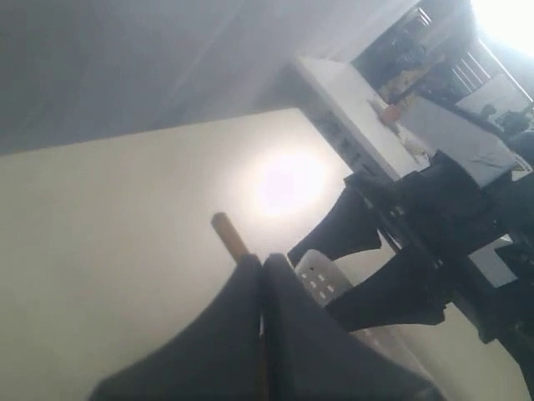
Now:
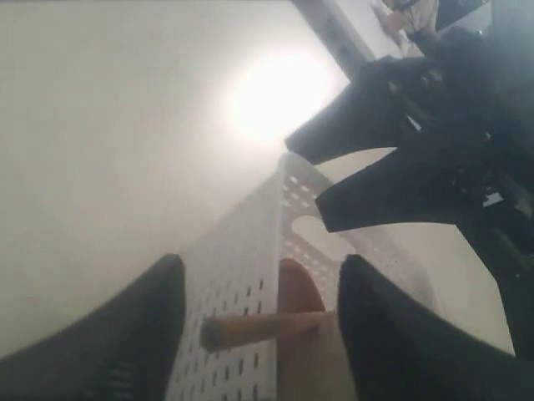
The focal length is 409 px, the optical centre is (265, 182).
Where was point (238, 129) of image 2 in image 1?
[257, 224]
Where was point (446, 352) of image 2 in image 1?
on the gripper
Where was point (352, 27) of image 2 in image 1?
[351, 121]
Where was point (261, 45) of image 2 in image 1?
[273, 147]
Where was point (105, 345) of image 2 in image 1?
on the gripper
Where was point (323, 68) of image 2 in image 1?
[327, 162]
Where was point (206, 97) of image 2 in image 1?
[230, 197]
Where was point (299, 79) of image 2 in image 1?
[307, 174]
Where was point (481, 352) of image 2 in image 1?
on the gripper
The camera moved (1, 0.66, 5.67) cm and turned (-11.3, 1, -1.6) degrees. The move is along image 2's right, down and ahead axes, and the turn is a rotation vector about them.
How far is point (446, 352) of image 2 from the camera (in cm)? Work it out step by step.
Match in image 1: it moves with the camera, so can't triangulate
Estimated depth ~ 6.8 cm
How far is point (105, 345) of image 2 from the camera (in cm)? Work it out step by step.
Match in image 1: it moves with the camera, so can't triangulate
Estimated depth ~ 6.8 cm
